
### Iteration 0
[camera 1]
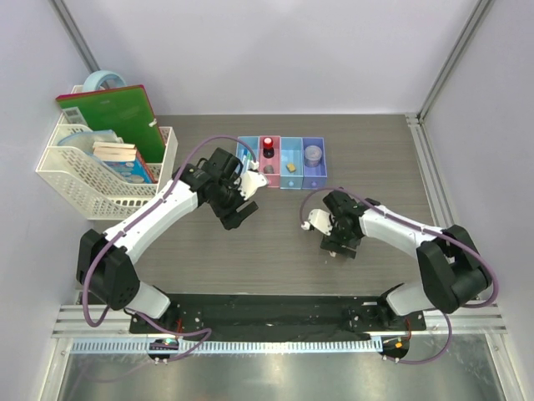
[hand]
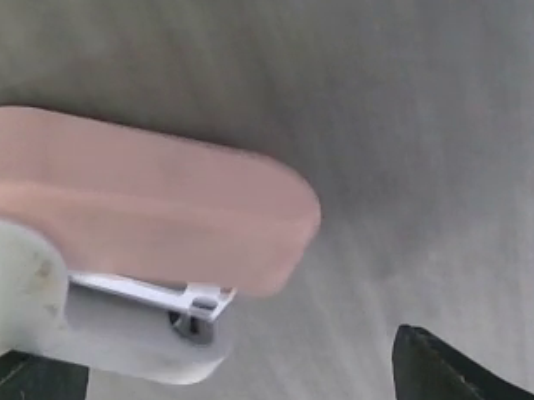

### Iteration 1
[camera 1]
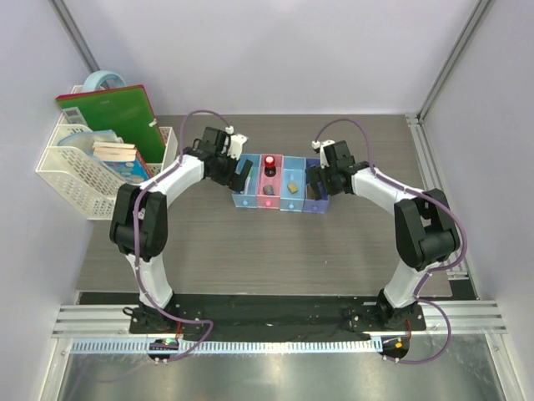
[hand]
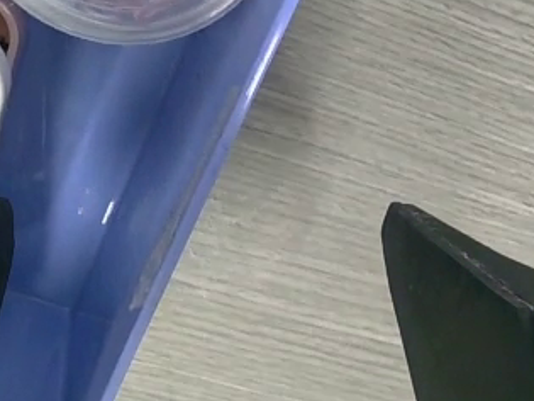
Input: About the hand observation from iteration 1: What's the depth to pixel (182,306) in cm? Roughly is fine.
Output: approx. 21 centimeters
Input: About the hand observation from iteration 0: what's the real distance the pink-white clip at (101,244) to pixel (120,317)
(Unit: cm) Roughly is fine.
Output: approx. 2 centimeters
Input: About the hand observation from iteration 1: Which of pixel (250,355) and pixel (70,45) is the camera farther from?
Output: pixel (250,355)
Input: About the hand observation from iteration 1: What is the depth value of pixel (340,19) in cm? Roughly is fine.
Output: approx. 18 centimeters
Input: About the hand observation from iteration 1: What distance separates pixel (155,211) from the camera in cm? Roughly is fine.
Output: approx. 14 centimeters
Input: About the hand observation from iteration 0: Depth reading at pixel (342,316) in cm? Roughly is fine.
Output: approx. 17 centimeters
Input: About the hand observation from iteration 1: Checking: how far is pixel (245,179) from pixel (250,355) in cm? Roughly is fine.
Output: approx. 6 centimeters
